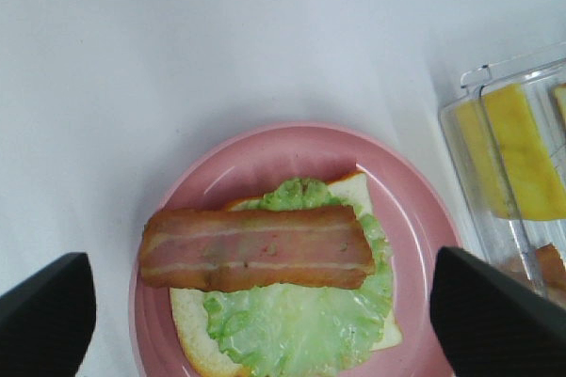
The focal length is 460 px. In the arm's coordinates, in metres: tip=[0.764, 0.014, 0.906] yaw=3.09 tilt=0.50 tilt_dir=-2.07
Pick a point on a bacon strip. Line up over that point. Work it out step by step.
Bacon strip: at (209, 251)
Where the gripper would land: (199, 237)
Error right in the image ~ 0.005 m
Error up in the image ~ -0.008 m
Image right, in the arm's axes = (cos(yaw), sin(yaw)) = (cos(3.09), sin(3.09)) = (-0.999, 0.052)
Image up, in the arm's axes = (-sin(yaw), cos(yaw)) = (-0.052, -0.999)
Move = error right * image right + error up * image up = 0.005 * (-0.999, 0.052) + (-0.008) * (-0.052, -0.999) = (-0.005, 0.008) m
Goal = tip + move = (0.764, 0.014) + (-0.005, 0.008) = (0.759, 0.022) m
Length of the move = sqrt((-0.005)**2 + 0.008**2) = 0.009 m
Lined up already (within 0.02 m)? 0.009 < 0.02, so yes
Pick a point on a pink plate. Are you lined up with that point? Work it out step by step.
Pink plate: at (410, 374)
Where the gripper would land: (199, 237)
Error right in the image ~ 0.141 m
Error up in the image ~ -0.089 m
Image right, in the arm's axes = (cos(yaw), sin(yaw)) = (cos(3.09), sin(3.09)) = (-0.999, 0.052)
Image up, in the arm's axes = (-sin(yaw), cos(yaw)) = (-0.052, -0.999)
Move = error right * image right + error up * image up = 0.141 * (-0.999, 0.052) + (-0.089) * (-0.052, -0.999) = (-0.136, 0.096) m
Goal = tip + move = (0.764, 0.014) + (-0.136, 0.096) = (0.628, 0.110) m
Length of the move = sqrt((-0.136)**2 + 0.096**2) = 0.166 m
Lined up (within 0.02 m)? 0.166 >= 0.02, so no
